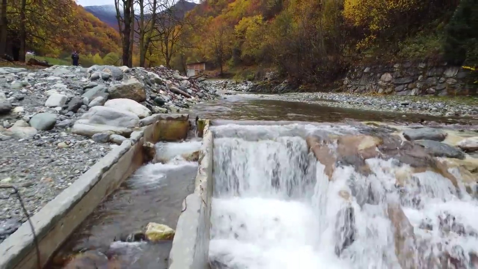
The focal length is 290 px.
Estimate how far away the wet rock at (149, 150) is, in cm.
526.2
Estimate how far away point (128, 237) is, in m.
2.928
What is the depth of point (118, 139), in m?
4.715
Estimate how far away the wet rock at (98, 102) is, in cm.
636.3
